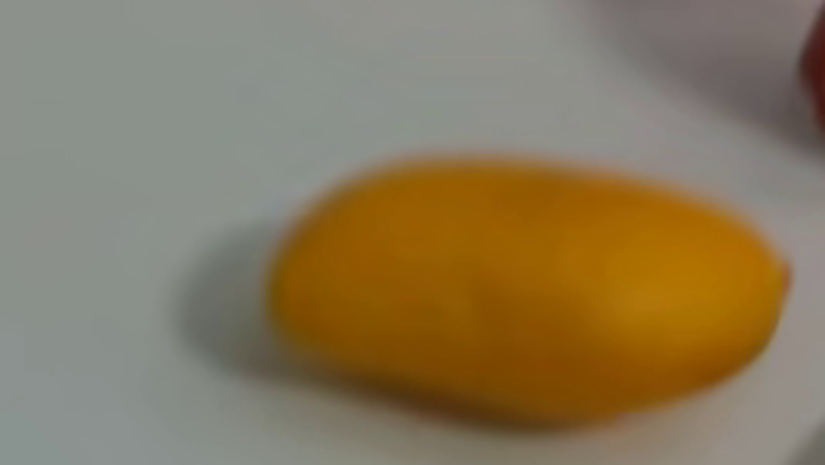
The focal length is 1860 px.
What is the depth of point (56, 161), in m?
0.524
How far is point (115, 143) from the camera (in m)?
0.531
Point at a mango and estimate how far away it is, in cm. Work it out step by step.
Pixel: (531, 287)
Opposite edges: (273, 257), (773, 328)
Size in the image = sqrt((773 - 273)**2 + (328 - 257)**2) = 505 px
Physical size ~ 12.1 cm
Depth = focal length * physical size / size in the image = 1860 * 12.1 / 505 = 44.6 cm
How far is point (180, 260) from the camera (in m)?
0.503
